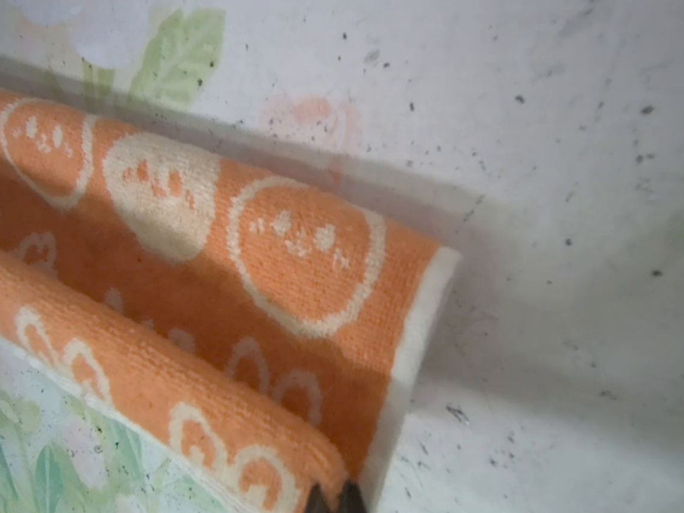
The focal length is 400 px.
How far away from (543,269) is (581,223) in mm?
14

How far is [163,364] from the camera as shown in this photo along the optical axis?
4.14 inches

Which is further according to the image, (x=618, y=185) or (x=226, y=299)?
(x=226, y=299)

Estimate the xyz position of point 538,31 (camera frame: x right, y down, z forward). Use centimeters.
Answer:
(4.8, -5.2, 10.3)

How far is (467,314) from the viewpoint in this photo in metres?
0.118

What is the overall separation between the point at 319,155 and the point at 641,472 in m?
0.123

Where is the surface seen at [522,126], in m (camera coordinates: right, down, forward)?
(0.047, -0.031, 0.107)

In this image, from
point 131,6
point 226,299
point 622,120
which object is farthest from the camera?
point 131,6

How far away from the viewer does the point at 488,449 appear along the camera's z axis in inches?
4.77

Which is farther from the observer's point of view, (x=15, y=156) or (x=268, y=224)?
(x=15, y=156)

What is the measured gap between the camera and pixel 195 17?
0.467 ft

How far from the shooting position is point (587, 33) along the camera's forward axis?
0.099 metres

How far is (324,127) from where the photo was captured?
0.129 m

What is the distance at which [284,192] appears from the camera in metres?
0.115

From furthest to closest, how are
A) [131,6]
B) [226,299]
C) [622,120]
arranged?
[131,6]
[226,299]
[622,120]

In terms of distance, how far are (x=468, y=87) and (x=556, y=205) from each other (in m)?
0.037

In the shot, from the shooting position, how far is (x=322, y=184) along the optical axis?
13.2 centimetres

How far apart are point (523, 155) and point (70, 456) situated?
0.261 meters

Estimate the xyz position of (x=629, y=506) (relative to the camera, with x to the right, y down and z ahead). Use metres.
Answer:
(0.078, 0.064, 0.108)

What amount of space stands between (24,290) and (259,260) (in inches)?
2.95

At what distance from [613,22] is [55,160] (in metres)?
0.181

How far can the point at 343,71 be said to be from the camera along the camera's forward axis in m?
0.124

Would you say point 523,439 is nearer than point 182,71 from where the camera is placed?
Yes
